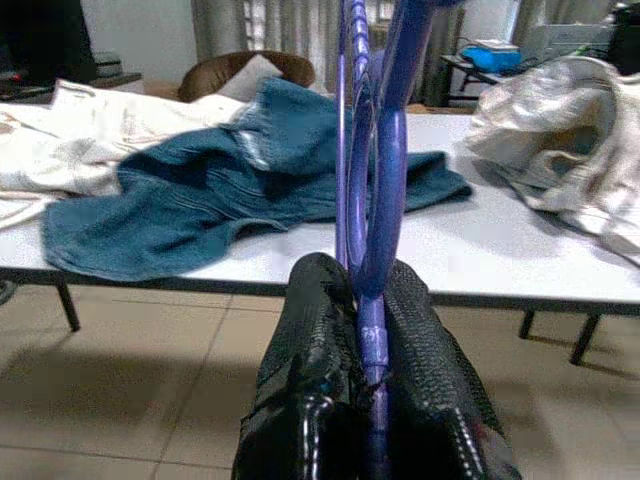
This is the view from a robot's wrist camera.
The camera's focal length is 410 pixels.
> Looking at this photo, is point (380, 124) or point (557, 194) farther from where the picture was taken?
point (557, 194)
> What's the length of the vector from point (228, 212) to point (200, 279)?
~8.6 centimetres
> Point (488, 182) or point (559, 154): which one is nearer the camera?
point (559, 154)
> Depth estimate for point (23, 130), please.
~48.0 centimetres
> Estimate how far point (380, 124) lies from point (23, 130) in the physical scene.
~56.5 centimetres
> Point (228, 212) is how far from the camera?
~40.2 centimetres
